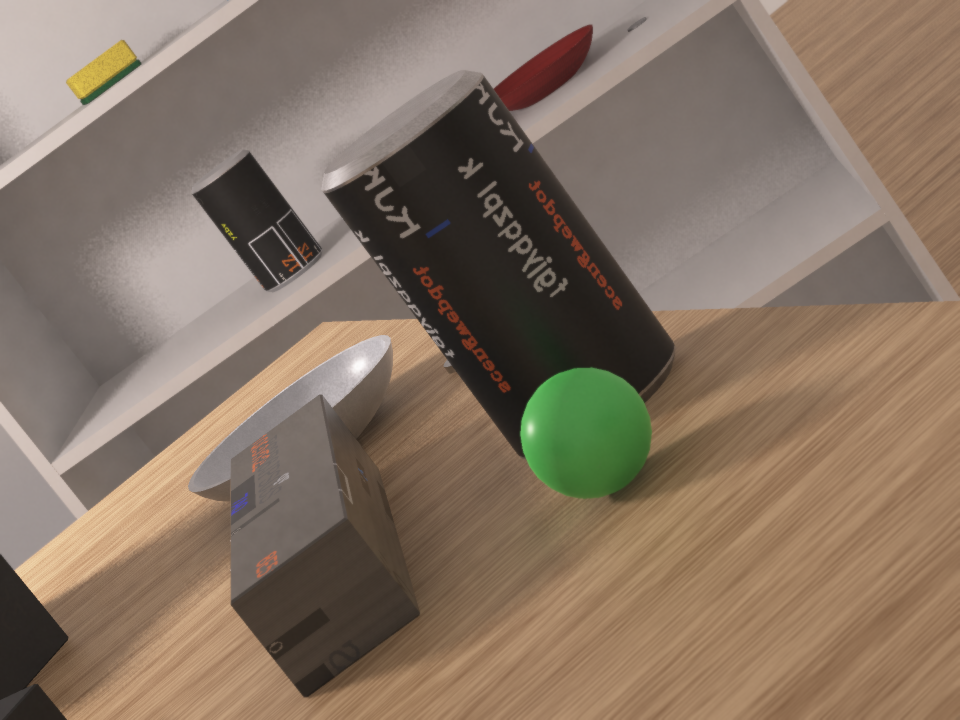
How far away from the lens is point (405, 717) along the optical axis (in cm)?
61.3

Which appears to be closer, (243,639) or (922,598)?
(922,598)

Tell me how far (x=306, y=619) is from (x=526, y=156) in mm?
167

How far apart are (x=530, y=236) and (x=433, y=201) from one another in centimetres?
3.4

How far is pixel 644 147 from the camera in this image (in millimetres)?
2165

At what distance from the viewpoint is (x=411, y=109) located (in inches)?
28.50

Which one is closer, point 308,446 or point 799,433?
point 799,433

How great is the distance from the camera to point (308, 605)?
0.678m

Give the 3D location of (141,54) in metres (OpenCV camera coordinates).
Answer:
(-0.333, -0.300, 2.143)

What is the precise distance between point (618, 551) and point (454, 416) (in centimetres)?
26.1

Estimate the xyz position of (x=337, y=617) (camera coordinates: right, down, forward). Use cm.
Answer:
(-4.4, 8.0, 68.0)

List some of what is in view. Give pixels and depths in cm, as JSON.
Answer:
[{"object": "can", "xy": [492, 251], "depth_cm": 70.4}, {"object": "ball", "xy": [586, 433], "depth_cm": 64.4}]

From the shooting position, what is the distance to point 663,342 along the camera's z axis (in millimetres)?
734

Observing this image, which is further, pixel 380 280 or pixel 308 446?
pixel 380 280

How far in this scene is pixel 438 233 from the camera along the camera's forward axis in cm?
70.2

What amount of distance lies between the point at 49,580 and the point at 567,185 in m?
1.142

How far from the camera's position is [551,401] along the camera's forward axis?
0.650m

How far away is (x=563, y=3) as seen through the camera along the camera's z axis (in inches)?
83.77
